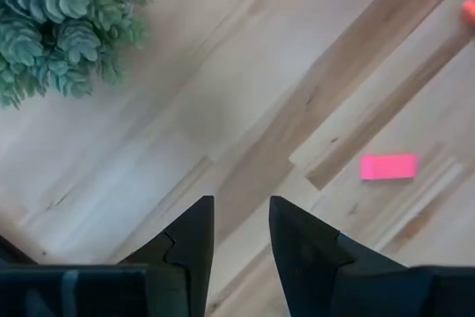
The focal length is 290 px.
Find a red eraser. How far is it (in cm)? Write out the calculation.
Location: (381, 166)
Endpoints: (360, 168), (415, 166)
Size in the image = sqrt((415 - 360)^2 + (168 - 166)^2) = 55 px
True size: about 5.3 cm
Distance from the camera = focal length * true size / size in the image = 290 * 5.3 / 55 = 27.9 cm
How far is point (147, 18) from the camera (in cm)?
23.0
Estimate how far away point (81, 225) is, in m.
0.251
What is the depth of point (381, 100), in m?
0.256
